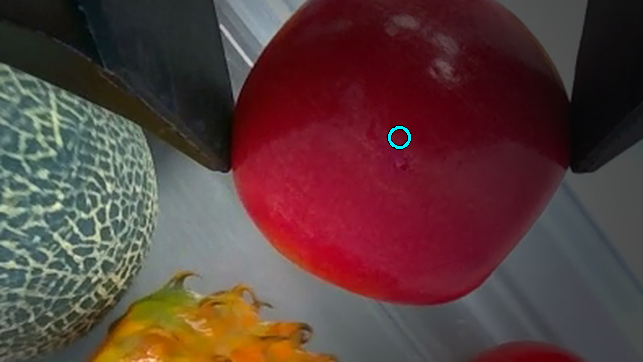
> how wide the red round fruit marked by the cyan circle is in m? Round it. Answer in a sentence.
It's about 0.06 m across.
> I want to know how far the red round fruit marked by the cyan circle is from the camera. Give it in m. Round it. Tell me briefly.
Estimated at 0.12 m.
